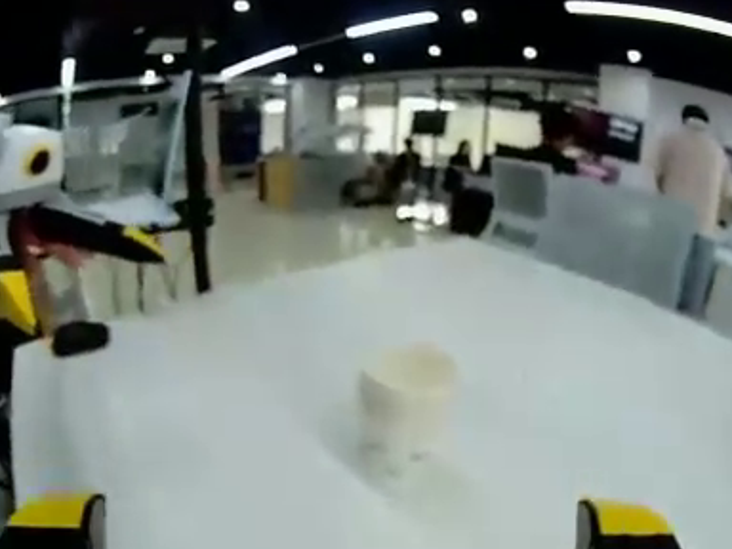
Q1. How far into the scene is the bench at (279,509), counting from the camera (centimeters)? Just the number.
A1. 28.0

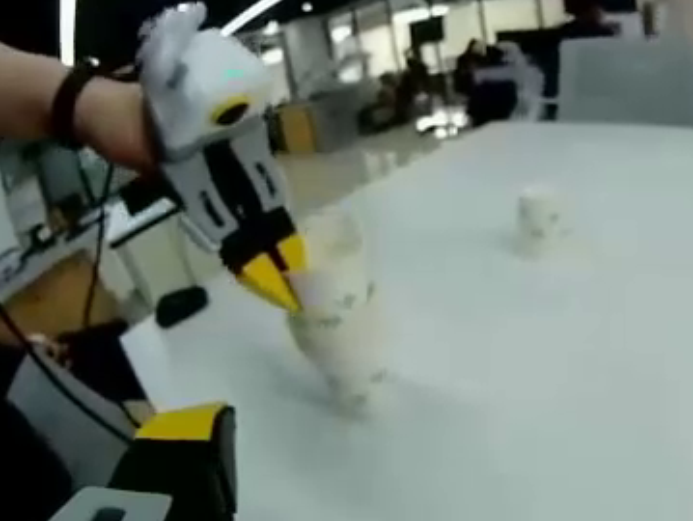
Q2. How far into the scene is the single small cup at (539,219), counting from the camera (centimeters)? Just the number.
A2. 43.1

